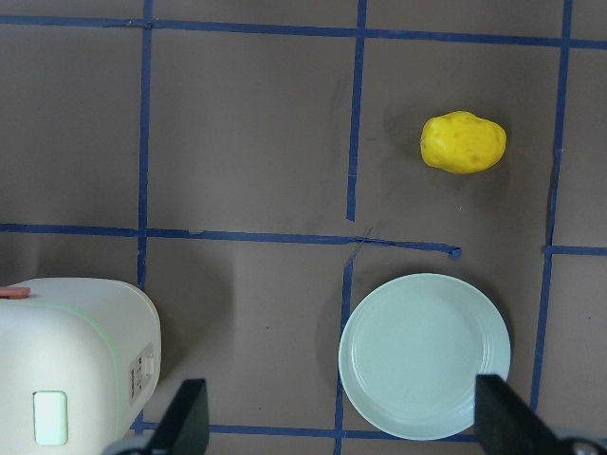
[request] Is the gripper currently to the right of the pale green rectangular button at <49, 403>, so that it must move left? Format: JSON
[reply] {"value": true}
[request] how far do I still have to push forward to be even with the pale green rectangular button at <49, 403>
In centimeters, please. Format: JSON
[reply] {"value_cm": 17.5}
